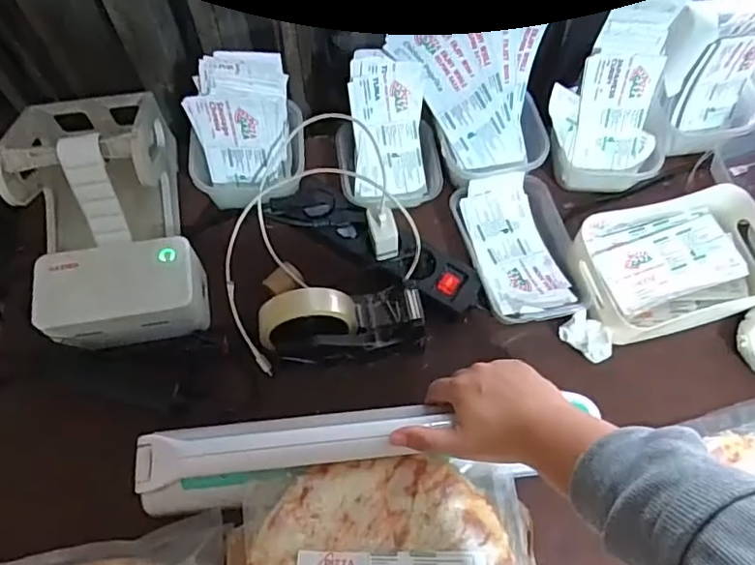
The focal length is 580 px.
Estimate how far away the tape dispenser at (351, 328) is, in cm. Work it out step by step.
Endpoints: (258, 326), (424, 322)
True span ~ 16.8 cm
Span in the image = sqrt((424 - 258)**2 + (326 - 322)**2) = 166 px
Distance = focal length * true span / span in the image = 580 * 16.8 / 166 = 58.7 cm
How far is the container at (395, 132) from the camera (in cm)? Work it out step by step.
Endpoints: (382, 51), (406, 206)
True span ~ 18.0 cm
Span in the image = sqrt((406 - 382)**2 + (206 - 51)**2) = 157 px
Distance = focal length * true span / span in the image = 580 * 18.0 / 157 = 66.5 cm
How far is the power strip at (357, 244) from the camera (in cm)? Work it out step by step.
Endpoints: (272, 199), (479, 305)
True span ~ 25.6 cm
Span in the image = sqrt((479 - 272)**2 + (305 - 199)**2) = 233 px
Distance = focal length * true span / span in the image = 580 * 25.6 / 233 = 63.7 cm
